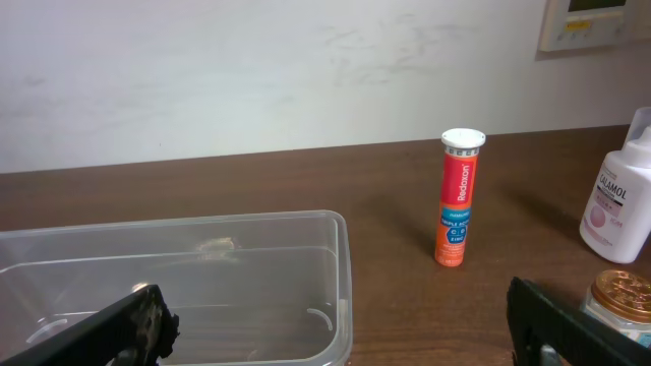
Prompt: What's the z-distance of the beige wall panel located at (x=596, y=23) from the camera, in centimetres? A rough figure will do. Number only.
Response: 52

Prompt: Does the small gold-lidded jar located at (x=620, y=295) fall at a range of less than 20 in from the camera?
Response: Yes.

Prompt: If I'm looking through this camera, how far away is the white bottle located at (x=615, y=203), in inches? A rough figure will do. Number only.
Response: 12

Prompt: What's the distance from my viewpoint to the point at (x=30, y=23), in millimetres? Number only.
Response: 556

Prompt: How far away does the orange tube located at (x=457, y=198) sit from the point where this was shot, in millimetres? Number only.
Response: 293

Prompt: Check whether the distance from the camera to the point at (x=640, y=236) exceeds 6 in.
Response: Yes.

